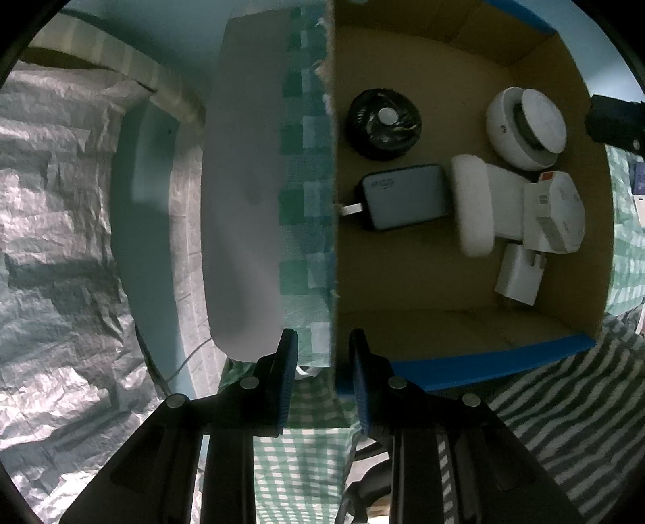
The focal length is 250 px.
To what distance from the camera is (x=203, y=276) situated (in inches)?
8.25

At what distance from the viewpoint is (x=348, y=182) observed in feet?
0.622

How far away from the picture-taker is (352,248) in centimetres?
19.9

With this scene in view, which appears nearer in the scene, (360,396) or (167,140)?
(360,396)

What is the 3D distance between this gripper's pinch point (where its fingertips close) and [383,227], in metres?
0.082

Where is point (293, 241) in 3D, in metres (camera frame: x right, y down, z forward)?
(-0.021, -0.025, 0.200)

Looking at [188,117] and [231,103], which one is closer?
[231,103]

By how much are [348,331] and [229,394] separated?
10.5cm

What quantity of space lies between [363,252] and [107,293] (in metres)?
0.305

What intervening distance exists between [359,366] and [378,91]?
0.191 metres

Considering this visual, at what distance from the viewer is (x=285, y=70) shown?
0.172 metres

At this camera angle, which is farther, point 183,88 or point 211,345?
point 211,345

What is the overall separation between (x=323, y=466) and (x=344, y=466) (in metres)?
0.071

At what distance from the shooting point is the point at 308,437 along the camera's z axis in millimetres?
624

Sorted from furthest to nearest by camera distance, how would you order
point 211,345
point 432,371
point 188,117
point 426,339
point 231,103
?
point 211,345 > point 188,117 > point 231,103 > point 426,339 > point 432,371

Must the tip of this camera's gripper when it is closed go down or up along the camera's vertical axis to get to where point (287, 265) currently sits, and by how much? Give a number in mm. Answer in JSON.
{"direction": "up", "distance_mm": 40}

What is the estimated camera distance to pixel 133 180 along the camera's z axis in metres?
0.336

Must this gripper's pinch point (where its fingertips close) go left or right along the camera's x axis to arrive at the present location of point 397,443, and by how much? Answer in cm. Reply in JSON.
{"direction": "right", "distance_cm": 2.2}

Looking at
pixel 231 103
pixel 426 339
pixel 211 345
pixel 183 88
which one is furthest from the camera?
pixel 211 345

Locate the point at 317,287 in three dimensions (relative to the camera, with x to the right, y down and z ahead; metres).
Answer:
(-0.002, 0.013, 0.205)

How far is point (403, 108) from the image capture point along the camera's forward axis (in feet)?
0.503

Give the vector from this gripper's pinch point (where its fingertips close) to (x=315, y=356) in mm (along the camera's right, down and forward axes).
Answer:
(-4, 43, 88)

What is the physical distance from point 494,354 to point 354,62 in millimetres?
262

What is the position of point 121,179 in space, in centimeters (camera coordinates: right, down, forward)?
(-34.1, -16.0, 30.2)

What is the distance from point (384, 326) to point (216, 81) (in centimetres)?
27.1

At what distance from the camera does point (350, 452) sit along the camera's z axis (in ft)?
2.139

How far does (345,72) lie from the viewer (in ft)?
0.563
